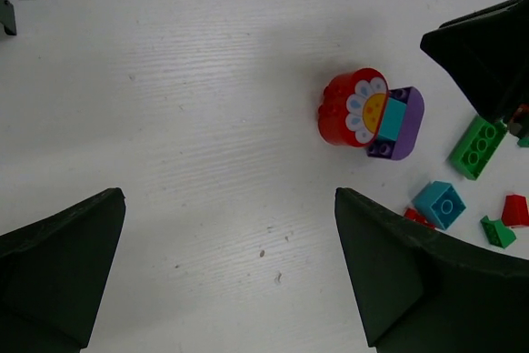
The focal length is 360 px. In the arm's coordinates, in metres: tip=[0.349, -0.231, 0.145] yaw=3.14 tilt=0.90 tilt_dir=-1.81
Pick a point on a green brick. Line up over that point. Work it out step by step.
Green brick: at (484, 137)
Spot straight below the gripper: (184, 174)
Offset right in the picture ≈ 0.291 m
Offset up in the picture ≈ 0.028 m
Picture right, in the arm's axes = (cos(yaw), sin(yaw)) = (cos(3.14), sin(3.14)) = (-1.000, 0.002)
Picture up, in the arm's axes = (-sin(yaw), cos(yaw)) = (-0.002, -1.000)
Move = offset right × picture right + offset up × picture up = 0.291 × (-1.000, 0.002) + 0.028 × (-0.002, -1.000) = (-0.291, -0.027) m
New position = tip + move = (0.349, -0.231) + (-0.291, -0.027) = (0.058, -0.258) m
Length of the move = √((-0.291)² + (-0.027)²) = 0.292 m
Lined up before moving (within 0.02 m)? 0.292 ≥ 0.02, so no
